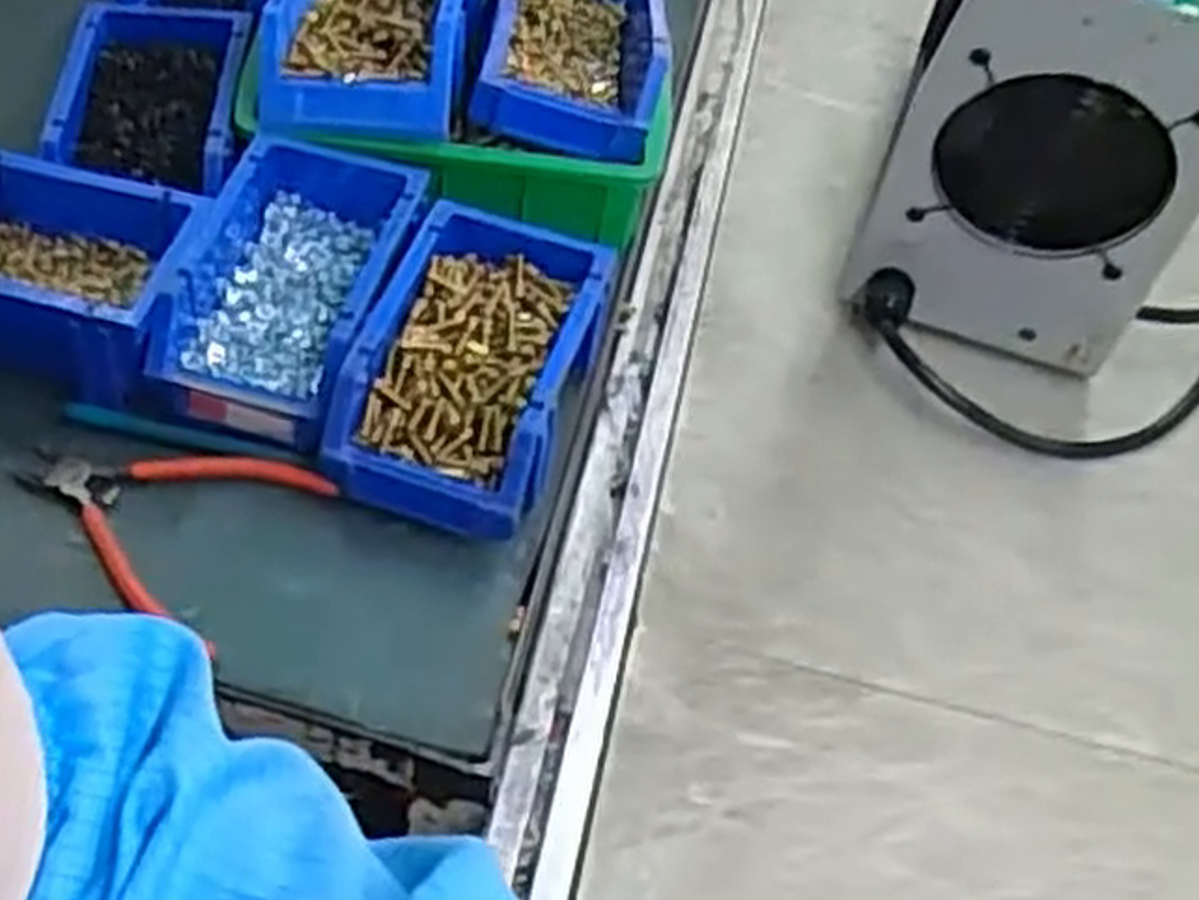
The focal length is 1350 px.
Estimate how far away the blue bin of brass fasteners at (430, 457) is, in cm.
69.7
